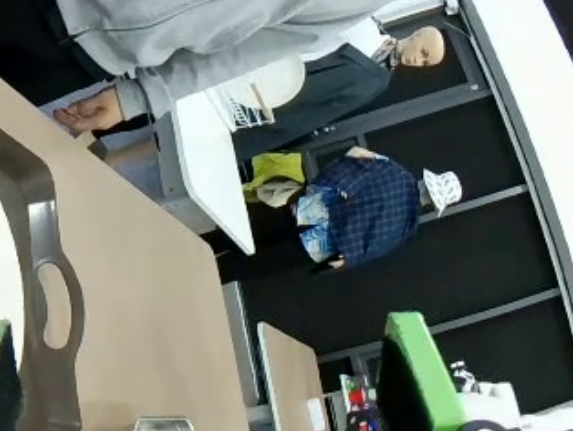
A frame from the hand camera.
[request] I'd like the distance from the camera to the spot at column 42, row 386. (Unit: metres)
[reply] about 0.548 m
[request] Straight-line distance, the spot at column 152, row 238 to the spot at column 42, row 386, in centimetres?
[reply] about 44.6 cm
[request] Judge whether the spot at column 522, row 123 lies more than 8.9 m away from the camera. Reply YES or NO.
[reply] NO
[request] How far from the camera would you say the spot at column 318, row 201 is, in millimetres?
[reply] about 3313 mm
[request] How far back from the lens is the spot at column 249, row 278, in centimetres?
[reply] about 449.2 cm
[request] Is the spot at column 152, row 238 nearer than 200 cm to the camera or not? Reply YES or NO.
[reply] YES
